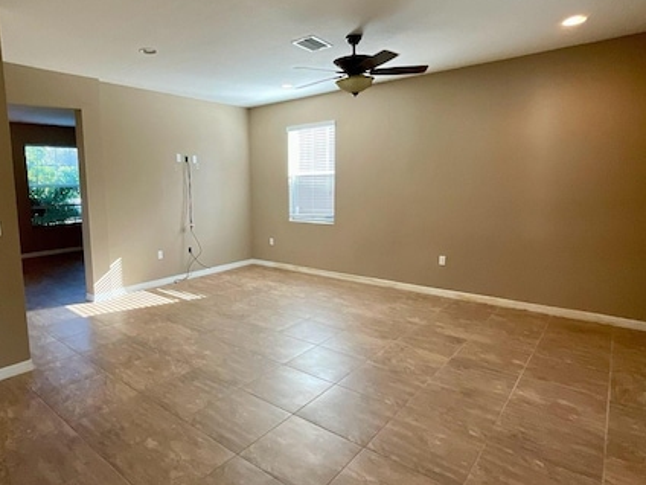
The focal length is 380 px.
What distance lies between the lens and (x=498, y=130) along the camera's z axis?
14.9 ft

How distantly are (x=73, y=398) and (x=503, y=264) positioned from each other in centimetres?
446

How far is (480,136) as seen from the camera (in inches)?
183

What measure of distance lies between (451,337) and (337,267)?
2.44m

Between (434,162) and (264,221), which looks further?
(264,221)

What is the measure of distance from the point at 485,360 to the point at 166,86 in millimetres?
4775

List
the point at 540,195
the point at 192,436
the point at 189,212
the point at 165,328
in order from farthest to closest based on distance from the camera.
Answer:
the point at 189,212
the point at 540,195
the point at 165,328
the point at 192,436

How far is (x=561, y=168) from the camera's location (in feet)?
14.1

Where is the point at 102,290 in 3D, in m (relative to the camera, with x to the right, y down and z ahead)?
(-2.88, 0.62, 4.56)

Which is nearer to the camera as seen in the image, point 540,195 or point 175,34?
point 175,34

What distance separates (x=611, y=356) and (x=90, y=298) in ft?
17.7

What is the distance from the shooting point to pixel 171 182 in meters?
5.34

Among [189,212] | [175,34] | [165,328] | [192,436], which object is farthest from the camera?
[189,212]

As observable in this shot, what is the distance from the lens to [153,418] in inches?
89.9

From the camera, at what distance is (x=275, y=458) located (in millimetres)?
2045

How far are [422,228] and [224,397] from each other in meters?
3.45

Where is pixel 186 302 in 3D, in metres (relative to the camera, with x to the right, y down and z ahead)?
(-1.74, 0.75, 4.57)

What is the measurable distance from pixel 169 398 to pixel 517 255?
12.9ft

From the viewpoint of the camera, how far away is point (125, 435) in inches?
83.0

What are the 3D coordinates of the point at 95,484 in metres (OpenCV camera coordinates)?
(-1.13, 1.19, 1.75)

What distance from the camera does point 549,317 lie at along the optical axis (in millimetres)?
4399

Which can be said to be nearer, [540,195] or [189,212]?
[540,195]

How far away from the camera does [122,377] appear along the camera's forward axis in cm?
273
